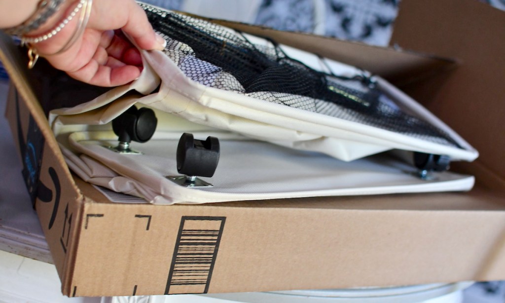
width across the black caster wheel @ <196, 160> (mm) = 38
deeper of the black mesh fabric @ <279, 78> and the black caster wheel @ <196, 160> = black mesh fabric
